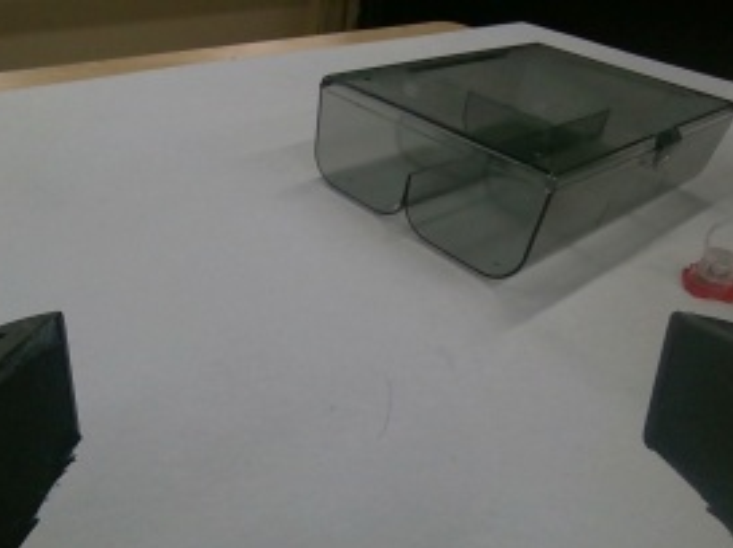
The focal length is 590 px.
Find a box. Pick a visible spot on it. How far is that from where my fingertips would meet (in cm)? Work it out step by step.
Where the fingertips would meet: at (350, 332), depth ≈ 11.2 cm
Box: at (492, 181), depth ≈ 21.8 cm
Forward = object depth − fingertip depth = 21.8 − 11.2 = 10.6 cm
Right of the fingertips ≈ 6.3 cm
Down from the fingertips ≈ -5.5 cm
Straight-line distance = √(forward² + right² + down²) = √(10.6² + 6.3² + (-5.5)²) = 13.5 cm
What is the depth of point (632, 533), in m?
0.151
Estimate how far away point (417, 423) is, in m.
0.175
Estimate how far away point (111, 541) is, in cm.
13.7
